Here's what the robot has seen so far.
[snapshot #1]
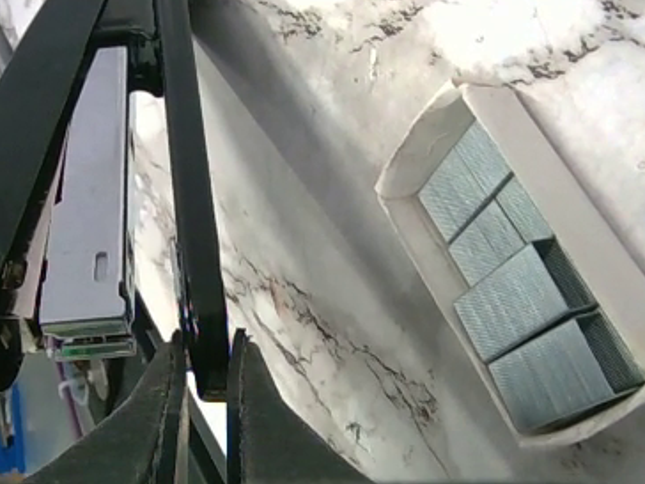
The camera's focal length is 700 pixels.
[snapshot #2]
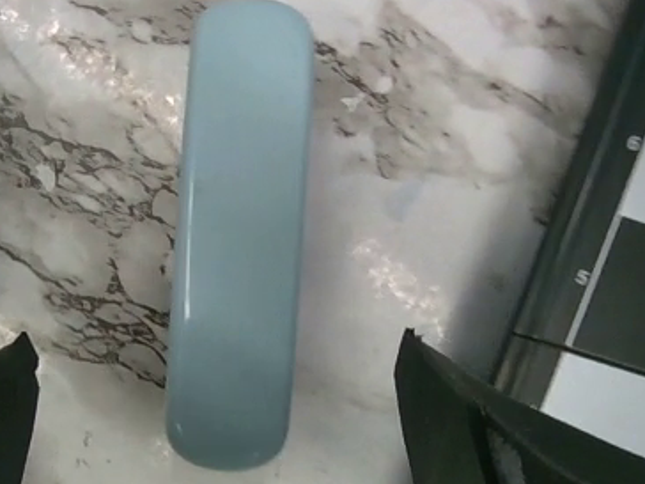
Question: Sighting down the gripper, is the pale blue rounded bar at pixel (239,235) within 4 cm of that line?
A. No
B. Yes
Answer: B.

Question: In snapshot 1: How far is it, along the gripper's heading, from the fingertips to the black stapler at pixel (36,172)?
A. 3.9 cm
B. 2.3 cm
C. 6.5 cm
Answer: A.

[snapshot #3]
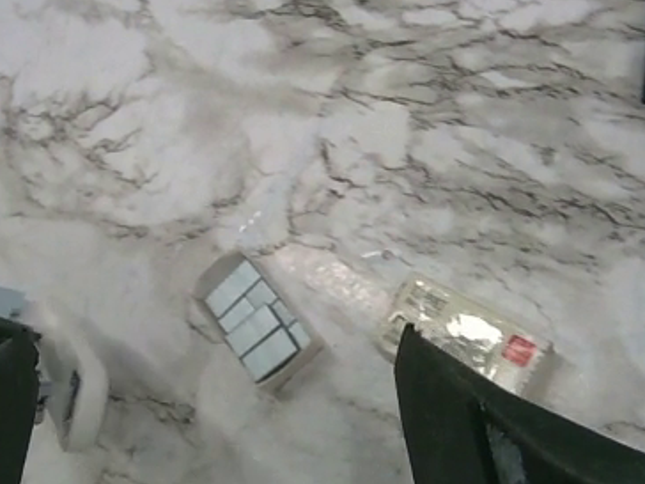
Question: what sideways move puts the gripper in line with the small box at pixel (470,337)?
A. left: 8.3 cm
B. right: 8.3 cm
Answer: B.

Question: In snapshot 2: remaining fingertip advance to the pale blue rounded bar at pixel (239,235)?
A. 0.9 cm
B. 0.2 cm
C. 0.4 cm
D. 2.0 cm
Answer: D.

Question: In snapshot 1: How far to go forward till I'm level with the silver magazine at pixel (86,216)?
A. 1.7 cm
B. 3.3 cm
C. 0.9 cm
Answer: B.

